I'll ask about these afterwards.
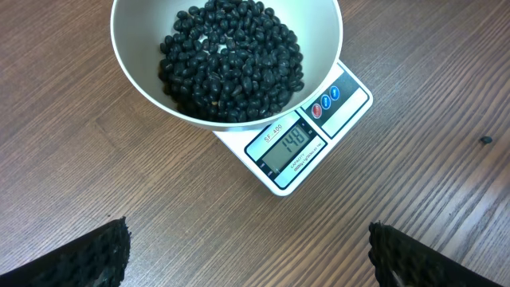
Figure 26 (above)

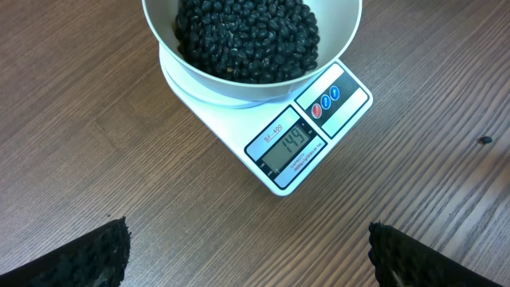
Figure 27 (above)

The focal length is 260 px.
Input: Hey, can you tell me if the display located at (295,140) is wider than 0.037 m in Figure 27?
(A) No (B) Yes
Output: (A) No
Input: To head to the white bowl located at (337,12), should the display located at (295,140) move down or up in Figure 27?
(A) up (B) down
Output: (A) up
